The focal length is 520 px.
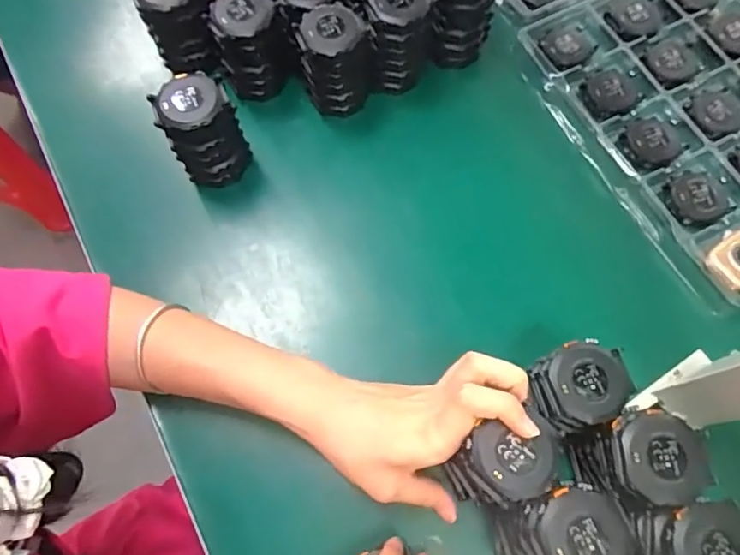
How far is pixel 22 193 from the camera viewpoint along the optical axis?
115.1cm

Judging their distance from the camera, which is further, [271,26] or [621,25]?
[621,25]

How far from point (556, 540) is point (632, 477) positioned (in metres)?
0.055

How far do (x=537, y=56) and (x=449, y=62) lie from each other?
3.18 inches

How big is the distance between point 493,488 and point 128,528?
0.350 m

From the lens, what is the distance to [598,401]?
0.312 metres

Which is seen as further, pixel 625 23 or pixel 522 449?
pixel 625 23

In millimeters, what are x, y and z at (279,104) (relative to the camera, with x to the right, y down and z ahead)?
(-83, -159, 480)

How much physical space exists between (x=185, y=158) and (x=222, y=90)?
6.1 cm

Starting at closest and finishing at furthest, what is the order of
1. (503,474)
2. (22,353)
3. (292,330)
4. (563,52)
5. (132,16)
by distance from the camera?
(503,474) < (22,353) < (292,330) < (563,52) < (132,16)

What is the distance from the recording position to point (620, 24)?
0.481 metres

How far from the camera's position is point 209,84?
0.390 m

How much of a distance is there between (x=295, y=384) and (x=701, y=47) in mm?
467

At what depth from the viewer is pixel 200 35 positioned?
44.4cm

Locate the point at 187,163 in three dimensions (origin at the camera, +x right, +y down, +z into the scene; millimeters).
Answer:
(-144, -90, 413)

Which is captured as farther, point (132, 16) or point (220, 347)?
point (132, 16)

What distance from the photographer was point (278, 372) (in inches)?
13.22

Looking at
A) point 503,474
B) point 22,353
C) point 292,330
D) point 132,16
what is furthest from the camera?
point 132,16

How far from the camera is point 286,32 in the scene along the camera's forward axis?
44.1 centimetres

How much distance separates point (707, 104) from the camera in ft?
1.480

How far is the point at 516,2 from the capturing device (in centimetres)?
50.5

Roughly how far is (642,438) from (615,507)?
4.0cm

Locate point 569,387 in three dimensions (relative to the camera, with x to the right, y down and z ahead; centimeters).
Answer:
(12.1, 6.6, 31.6)
